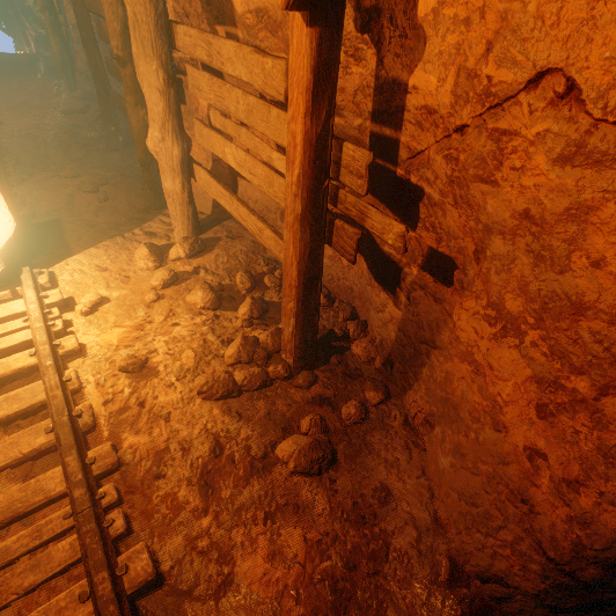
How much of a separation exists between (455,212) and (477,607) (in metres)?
2.27

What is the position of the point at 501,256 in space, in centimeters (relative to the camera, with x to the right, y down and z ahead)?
(110, -30, 205)

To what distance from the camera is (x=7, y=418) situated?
2.90 m

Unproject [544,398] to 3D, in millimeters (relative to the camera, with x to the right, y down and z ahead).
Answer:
(1236, 468, 1916)

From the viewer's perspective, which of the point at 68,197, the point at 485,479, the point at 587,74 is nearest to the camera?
the point at 587,74

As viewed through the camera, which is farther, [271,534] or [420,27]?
[271,534]

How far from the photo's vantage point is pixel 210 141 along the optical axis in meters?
3.70

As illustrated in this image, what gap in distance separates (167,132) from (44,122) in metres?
5.95

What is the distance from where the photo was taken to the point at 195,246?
4509 millimetres

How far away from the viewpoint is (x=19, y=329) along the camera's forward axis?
355 cm

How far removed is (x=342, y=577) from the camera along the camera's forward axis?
2.34m

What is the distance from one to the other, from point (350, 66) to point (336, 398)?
254 cm

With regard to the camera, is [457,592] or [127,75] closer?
[457,592]

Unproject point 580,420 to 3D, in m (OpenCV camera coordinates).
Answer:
(1.31, 0.54, 1.77)

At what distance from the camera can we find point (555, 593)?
1934 mm

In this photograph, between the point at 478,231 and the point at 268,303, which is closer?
the point at 478,231

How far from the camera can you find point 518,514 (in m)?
2.00

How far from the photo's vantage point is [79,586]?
2174mm

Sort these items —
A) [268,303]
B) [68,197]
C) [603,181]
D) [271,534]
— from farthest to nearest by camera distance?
[68,197] > [268,303] > [271,534] > [603,181]

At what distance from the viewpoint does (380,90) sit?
2.35m

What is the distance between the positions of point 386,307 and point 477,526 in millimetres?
1670

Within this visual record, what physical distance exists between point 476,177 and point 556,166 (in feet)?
1.49

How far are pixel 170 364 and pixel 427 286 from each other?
2262 mm
